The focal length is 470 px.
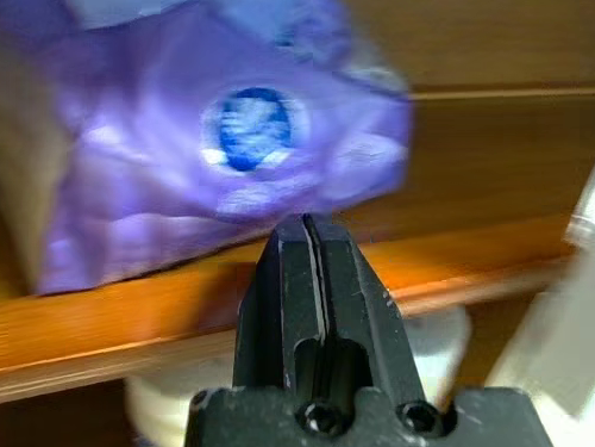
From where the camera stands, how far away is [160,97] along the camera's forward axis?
112 millimetres

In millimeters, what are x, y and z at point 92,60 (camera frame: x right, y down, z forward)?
(-51, -41, 112)

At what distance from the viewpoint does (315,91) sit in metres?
0.136

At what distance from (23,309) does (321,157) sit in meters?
0.091

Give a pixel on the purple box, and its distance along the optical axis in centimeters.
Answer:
[179, 146], 11.5 centimeters

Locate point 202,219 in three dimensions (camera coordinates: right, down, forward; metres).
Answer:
(-0.026, -0.001, 0.125)

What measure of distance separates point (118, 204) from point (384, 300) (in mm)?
70

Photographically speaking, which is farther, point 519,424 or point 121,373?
point 121,373

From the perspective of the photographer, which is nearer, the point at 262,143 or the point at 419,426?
the point at 419,426

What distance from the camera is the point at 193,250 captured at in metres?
0.132

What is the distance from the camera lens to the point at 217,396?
6.2 centimetres

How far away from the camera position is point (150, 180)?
11.3cm

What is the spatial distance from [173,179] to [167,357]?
0.045 meters

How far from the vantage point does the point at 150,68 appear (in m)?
0.112

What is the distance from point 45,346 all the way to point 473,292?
0.121 metres

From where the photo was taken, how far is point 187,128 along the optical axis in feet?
0.379

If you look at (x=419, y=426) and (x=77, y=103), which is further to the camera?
(x=77, y=103)

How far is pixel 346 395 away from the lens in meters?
0.075
